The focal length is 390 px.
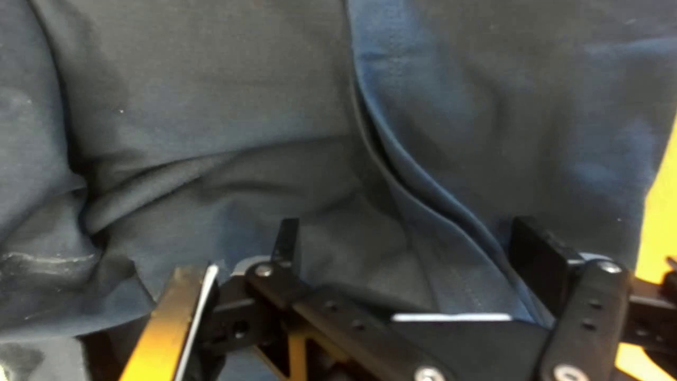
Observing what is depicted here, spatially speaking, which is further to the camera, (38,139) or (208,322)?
(38,139)

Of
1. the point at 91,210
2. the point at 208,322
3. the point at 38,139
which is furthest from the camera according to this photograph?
the point at 91,210

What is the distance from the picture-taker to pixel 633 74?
5.84 inches

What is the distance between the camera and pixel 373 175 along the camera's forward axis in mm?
176

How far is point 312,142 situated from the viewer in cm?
17.1

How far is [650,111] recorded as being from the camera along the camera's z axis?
0.493 feet

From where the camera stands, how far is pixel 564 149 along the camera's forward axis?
15.8 cm

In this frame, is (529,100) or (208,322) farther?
(529,100)

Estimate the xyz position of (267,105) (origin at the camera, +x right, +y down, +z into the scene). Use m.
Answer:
(-0.030, -0.036, 0.164)

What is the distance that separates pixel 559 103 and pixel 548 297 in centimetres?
7.6

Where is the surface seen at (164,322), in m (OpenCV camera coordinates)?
(-0.041, 0.031, 0.091)

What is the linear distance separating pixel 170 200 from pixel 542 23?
0.17m

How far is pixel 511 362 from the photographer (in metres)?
0.08

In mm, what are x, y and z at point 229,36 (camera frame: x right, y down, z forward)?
(-44, -63, 158)

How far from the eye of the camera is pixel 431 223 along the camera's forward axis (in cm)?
17.2

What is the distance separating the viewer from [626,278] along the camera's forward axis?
0.10 m

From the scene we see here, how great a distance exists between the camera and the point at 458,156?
16.7 cm

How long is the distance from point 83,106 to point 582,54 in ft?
0.66

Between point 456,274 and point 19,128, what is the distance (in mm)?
183

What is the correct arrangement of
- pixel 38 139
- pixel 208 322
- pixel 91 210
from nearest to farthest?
pixel 208 322 < pixel 38 139 < pixel 91 210

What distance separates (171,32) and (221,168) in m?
0.06

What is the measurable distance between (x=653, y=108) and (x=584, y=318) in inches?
4.32

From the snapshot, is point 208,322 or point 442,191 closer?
point 208,322
